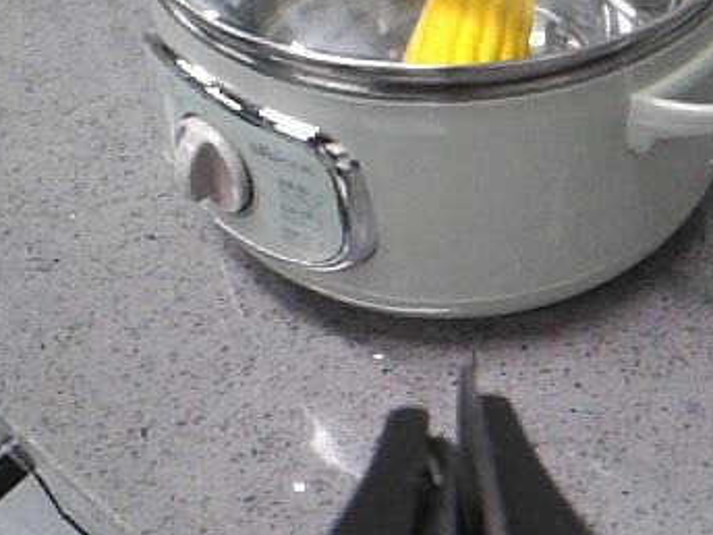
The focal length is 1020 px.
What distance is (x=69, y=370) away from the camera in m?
0.433

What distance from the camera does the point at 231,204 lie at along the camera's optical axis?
383 millimetres

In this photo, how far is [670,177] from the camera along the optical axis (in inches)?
14.69

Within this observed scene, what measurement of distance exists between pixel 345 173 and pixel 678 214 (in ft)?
0.477

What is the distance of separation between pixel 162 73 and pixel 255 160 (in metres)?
0.056

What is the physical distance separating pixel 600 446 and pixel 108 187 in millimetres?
263

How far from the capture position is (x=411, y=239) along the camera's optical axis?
36.4cm

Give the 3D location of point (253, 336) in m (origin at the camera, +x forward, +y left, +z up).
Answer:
(0.434, 0.043, -0.029)

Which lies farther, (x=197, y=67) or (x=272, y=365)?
(x=272, y=365)

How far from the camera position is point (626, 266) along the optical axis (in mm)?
403

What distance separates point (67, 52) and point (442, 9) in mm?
249

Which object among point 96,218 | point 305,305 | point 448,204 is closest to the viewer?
point 448,204

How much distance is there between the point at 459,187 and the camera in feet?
1.127

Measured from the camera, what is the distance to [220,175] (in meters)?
0.377

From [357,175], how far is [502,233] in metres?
0.058

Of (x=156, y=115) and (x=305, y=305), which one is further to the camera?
(x=156, y=115)

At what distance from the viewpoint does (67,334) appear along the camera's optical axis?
44.5 centimetres

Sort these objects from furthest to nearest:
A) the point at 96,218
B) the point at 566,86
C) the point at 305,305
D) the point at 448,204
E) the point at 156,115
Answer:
the point at 156,115, the point at 96,218, the point at 305,305, the point at 448,204, the point at 566,86

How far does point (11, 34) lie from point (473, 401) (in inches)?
21.22

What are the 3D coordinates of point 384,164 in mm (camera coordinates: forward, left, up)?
(340, -9, 34)

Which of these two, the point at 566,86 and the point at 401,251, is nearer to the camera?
the point at 566,86

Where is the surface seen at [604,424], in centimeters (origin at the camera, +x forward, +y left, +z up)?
(39.1, -9.5, -6.0)

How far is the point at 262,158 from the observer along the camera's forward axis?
35.7cm
